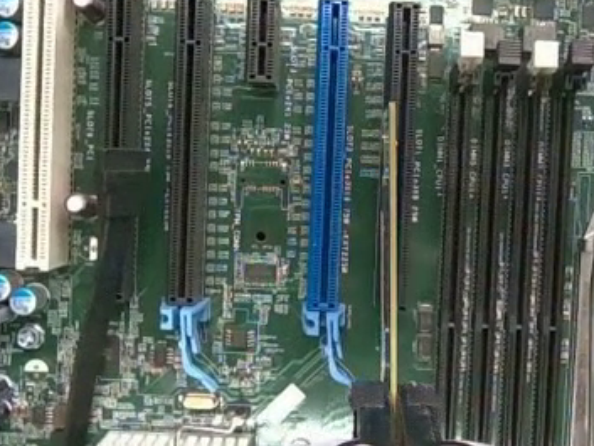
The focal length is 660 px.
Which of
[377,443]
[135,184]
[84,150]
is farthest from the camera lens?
[84,150]

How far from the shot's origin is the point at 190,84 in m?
0.196

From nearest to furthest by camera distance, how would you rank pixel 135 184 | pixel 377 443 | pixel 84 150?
pixel 377 443
pixel 135 184
pixel 84 150

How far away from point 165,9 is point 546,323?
0.485 feet

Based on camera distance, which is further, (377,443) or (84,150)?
(84,150)

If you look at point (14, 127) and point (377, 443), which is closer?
point (377, 443)

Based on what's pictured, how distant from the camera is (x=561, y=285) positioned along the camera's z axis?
19.2cm

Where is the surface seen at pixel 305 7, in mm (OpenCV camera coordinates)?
(3, -65, 197)

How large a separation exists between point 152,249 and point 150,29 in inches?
2.60

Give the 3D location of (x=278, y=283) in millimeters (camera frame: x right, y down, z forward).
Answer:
(-5, 18, 203)

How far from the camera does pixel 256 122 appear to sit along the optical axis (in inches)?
7.87

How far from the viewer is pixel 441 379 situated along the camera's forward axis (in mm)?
199

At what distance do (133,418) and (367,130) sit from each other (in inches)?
4.44

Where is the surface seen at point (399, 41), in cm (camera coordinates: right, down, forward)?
(2.9, -5.2, 18.6)

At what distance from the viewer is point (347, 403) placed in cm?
20.4

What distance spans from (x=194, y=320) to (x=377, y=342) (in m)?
0.055

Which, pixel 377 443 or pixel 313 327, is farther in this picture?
pixel 313 327

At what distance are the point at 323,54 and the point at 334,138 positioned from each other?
2.4cm

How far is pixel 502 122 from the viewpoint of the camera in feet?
0.626

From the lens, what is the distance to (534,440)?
0.647 ft

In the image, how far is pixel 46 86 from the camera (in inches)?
7.43

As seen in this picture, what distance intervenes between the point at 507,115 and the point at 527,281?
0.165 feet

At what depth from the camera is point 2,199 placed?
20.6 cm
